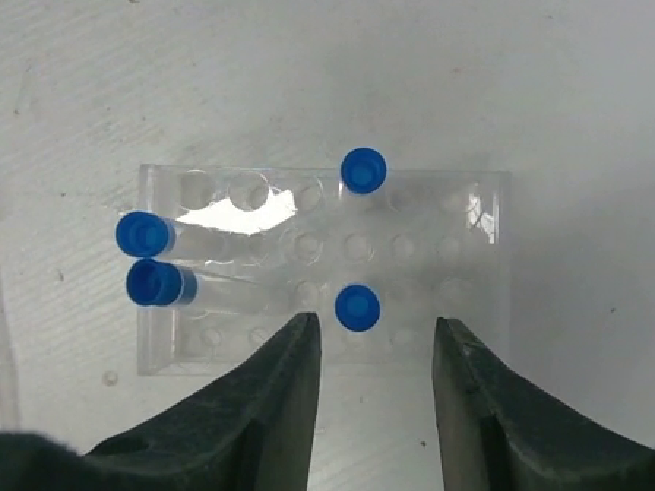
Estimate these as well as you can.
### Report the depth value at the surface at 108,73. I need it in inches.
Its depth is about 10.5 inches.

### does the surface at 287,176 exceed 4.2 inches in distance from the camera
Yes

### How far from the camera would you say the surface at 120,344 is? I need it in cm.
Around 26.4 centimeters.

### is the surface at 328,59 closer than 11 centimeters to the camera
No

